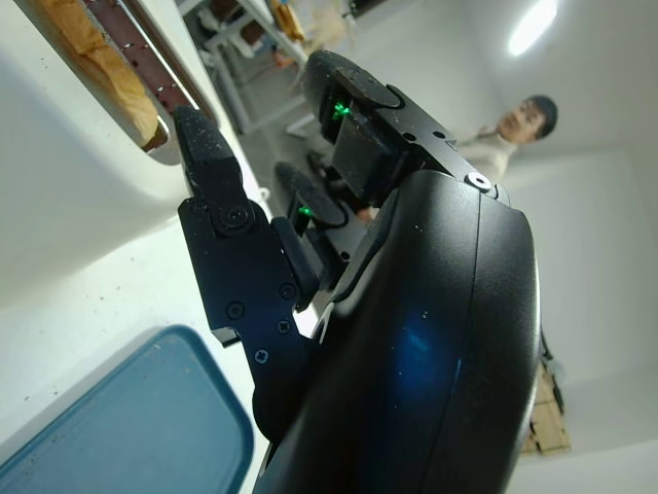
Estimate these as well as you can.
[request] I want to know how far the surface at x=447, y=35 is from the camera.
[reply] about 10 ft
[request] Give me the range from the camera to the surface at x=188, y=290.
[reply] about 1 ft
[request] Work out how far the surface at x=105, y=235 is from the surface at x=447, y=35.
[reply] about 13 ft
[request] Not the pixel distance, the real one: how far is the surface at x=471, y=32 from the surface at x=128, y=196?
[reply] about 13 ft
[request] Which one is more in the foreground, the surface at x=105, y=235 or the surface at x=529, y=154?
[reply] the surface at x=105, y=235
